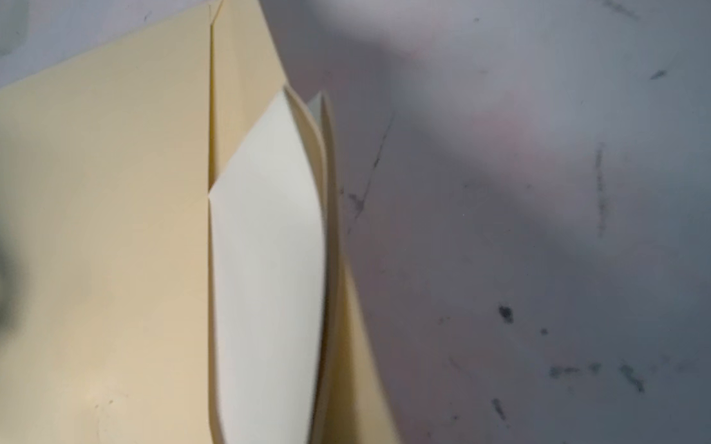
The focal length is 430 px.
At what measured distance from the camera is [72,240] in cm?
12.4

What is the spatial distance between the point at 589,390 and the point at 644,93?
0.196 feet

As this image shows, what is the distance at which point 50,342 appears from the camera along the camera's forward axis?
0.120 m

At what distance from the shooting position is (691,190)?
10.4 centimetres

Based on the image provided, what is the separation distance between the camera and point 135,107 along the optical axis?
128mm

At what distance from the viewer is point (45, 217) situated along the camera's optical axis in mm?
128

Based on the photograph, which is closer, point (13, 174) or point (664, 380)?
point (664, 380)

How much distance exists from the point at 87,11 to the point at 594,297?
0.530 feet

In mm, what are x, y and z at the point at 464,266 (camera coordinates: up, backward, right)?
(-11, -108, 25)

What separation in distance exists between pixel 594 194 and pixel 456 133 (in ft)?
0.103

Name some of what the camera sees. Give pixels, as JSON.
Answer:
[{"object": "letter", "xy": [267, 285]}]

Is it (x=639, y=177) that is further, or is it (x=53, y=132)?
(x=53, y=132)

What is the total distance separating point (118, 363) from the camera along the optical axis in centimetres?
11.5

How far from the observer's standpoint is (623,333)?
10.1cm

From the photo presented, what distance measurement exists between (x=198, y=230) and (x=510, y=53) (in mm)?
86

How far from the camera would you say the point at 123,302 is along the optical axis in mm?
118

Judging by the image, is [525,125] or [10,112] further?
[10,112]

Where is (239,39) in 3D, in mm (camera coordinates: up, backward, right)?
(47, -126, -33)
